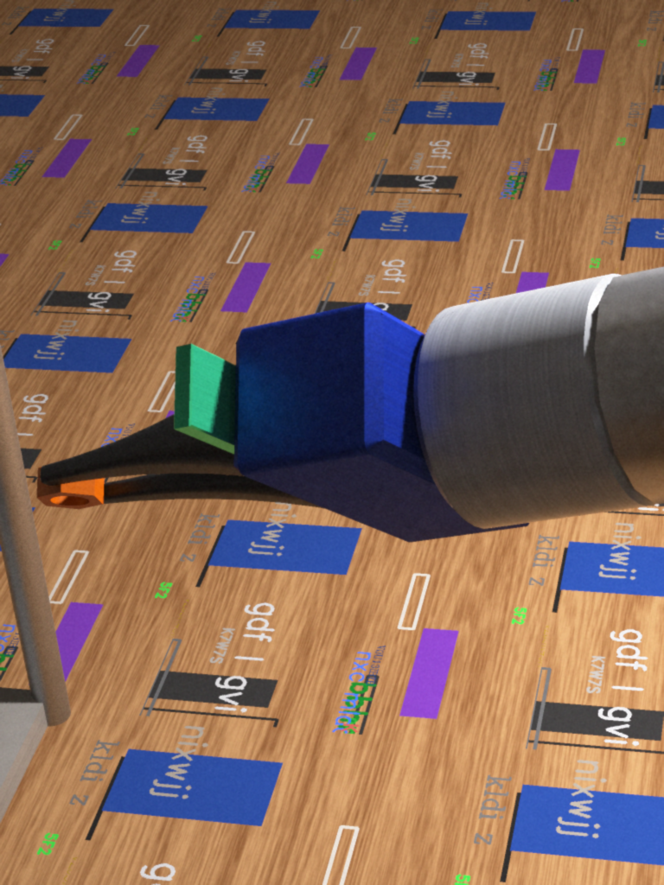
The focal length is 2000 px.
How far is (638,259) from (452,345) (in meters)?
0.83

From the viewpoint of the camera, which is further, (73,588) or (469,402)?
(73,588)

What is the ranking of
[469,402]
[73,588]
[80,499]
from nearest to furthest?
[469,402]
[80,499]
[73,588]

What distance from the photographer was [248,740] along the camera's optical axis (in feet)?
3.21

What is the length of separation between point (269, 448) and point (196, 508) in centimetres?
60.4

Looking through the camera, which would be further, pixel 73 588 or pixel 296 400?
pixel 73 588

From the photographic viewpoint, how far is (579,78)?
1.62 meters

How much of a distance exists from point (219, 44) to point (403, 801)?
0.97m

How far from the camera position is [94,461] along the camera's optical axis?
61.8cm

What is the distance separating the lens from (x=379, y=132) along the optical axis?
61.57 inches

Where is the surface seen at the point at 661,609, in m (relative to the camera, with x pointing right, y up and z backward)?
(0.172, -0.087, -1.040)

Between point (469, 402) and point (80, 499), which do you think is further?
point (80, 499)

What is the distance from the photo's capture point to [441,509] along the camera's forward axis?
59.1 centimetres

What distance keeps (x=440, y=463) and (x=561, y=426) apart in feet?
0.13

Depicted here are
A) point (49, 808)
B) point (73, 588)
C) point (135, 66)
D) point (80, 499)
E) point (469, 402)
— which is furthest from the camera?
point (135, 66)

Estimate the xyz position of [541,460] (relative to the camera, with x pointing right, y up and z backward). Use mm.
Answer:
(56, -5, -534)

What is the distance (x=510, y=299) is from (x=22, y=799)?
0.49 meters

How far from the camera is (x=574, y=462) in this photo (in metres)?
0.53

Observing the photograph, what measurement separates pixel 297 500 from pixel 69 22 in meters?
1.28

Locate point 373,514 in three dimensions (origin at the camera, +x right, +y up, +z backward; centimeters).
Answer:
(1.2, -2.2, -59.7)

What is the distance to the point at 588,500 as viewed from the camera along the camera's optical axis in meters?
0.54

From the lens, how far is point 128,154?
5.135ft

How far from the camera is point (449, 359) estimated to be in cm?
54.7
